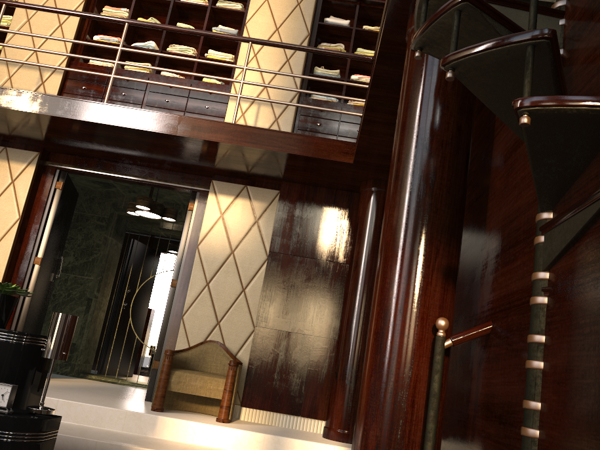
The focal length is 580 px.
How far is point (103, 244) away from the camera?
6.50 m

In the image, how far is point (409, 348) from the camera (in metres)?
1.99

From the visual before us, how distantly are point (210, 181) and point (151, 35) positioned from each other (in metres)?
1.71

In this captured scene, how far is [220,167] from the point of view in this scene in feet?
15.8

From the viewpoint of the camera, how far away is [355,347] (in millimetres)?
4144

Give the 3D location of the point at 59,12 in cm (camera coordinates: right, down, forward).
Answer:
(-187, -165, 458)

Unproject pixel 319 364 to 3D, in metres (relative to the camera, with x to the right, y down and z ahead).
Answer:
(0.15, 1.08, 4.48)

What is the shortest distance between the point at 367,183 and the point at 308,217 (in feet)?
1.97

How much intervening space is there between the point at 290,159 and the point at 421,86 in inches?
84.8

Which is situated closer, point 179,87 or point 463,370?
point 463,370

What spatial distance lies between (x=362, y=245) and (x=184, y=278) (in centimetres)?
156

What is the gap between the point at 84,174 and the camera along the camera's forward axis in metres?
5.16

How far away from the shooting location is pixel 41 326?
18.1 feet

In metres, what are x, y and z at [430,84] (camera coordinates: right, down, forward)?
(0.51, -0.54, 2.25)

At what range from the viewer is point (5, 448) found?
2.11 m

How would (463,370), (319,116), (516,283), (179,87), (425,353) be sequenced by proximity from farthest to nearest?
(319,116) → (179,87) → (463,370) → (425,353) → (516,283)

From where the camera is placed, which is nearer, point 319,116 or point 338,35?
point 319,116

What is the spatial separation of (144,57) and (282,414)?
139 inches

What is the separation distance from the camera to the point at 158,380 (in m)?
4.11

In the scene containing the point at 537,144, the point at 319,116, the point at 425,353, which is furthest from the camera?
the point at 319,116

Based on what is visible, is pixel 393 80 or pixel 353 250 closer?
pixel 393 80

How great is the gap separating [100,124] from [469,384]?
3.33 metres

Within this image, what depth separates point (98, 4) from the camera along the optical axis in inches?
220
